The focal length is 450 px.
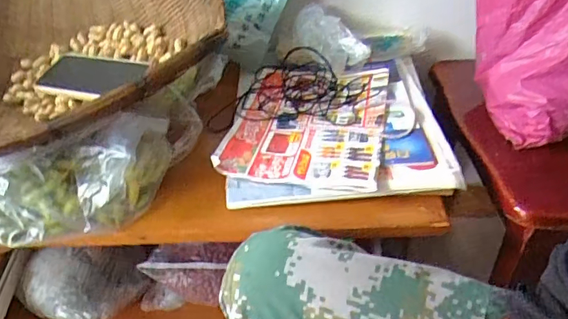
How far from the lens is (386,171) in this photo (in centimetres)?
54.3

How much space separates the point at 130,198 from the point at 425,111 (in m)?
0.416

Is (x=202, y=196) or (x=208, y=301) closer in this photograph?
(x=202, y=196)

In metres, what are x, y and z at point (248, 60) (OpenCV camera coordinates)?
(-0.065, -0.180, 0.815)

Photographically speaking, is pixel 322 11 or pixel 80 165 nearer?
pixel 80 165

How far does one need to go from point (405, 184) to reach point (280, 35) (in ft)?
1.363

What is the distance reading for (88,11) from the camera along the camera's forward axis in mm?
764

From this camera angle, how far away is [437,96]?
86.2 cm

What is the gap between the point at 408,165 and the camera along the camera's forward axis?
54.8 centimetres

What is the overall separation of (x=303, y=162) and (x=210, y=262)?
28.8 cm

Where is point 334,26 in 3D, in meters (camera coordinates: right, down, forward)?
(0.084, -0.220, 0.741)

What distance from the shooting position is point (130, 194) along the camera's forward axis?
545mm

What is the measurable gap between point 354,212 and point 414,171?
9.0 centimetres

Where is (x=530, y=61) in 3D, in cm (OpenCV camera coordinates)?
(33.2, -13.2, 59.9)

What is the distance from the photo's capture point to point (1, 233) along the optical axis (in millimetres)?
500

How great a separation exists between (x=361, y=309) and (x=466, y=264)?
2.663 ft

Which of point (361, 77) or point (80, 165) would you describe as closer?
point (80, 165)

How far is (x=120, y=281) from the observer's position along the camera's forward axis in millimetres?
757

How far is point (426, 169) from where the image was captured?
542 mm

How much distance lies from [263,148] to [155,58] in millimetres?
236

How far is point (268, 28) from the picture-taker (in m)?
0.793

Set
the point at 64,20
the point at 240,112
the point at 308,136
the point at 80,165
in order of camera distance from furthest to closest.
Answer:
the point at 64,20, the point at 240,112, the point at 308,136, the point at 80,165

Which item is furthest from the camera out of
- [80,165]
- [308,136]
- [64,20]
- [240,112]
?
[64,20]
